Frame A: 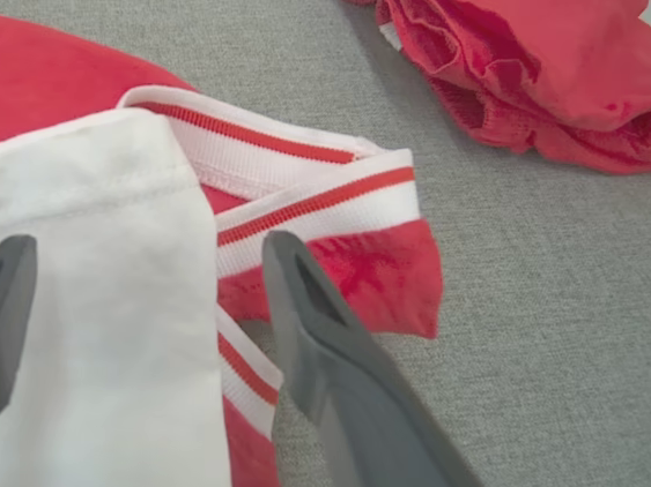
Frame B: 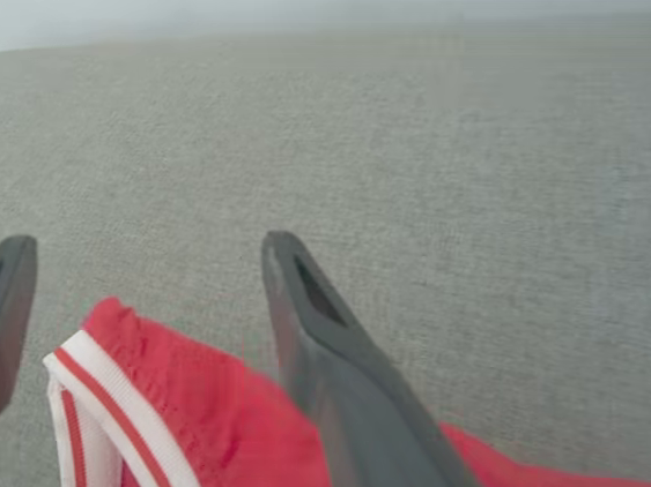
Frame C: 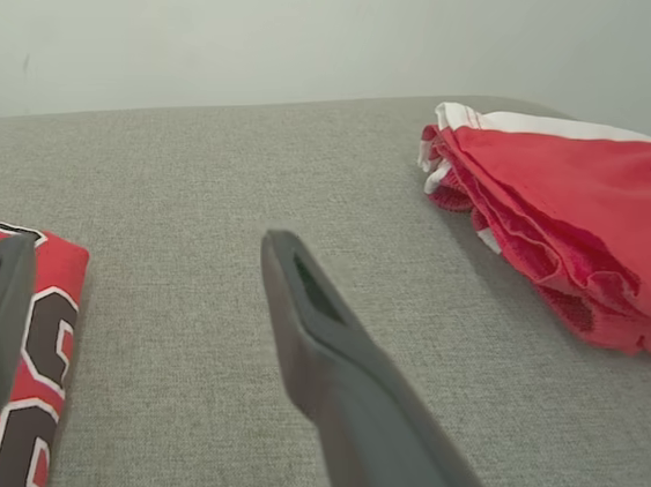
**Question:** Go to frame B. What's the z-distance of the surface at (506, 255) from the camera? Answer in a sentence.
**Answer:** The camera's distance to the surface at (506, 255) comes out to 9.6 in.

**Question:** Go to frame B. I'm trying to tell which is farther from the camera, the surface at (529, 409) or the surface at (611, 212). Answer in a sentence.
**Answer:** Of the two, the surface at (529, 409) and the surface at (611, 212), the farther is the surface at (611, 212).

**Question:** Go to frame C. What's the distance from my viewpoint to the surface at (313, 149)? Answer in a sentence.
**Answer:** From the look of it, the surface at (313, 149) is 15.6 in from the camera.

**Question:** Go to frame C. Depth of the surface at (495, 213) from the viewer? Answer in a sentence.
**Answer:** From the lens, the surface at (495, 213) is about 11.2 in away.

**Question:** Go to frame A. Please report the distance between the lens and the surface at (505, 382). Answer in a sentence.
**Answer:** From the look of it, the surface at (505, 382) is 7.5 in from the camera.

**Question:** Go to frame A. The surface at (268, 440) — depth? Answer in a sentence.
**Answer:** Along the camera's viewing axis, the surface at (268, 440) is 5.9 in out.

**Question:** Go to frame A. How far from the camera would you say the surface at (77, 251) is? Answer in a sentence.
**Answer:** Measured from the camera, the surface at (77, 251) is 4.6 in away.

